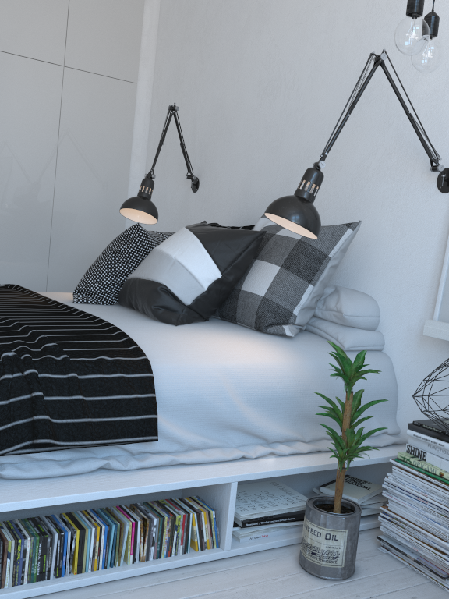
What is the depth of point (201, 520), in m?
2.129
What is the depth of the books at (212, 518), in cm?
216.0
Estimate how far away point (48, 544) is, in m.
1.868
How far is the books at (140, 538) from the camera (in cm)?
204.7
